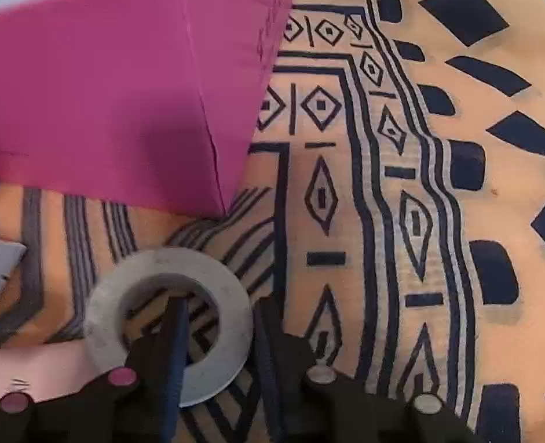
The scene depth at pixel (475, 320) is 12.5 centimeters.
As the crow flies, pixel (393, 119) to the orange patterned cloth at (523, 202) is 8.9 centimeters.
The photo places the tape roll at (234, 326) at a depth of 11.6 centimeters.
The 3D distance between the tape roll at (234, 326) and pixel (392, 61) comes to 21.5 centimeters.
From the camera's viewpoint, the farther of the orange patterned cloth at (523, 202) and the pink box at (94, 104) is the orange patterned cloth.
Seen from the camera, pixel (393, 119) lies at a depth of 19.3 centimeters.
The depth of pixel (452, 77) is 22.5 centimeters.
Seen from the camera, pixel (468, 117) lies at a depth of 19.7 centimeters.
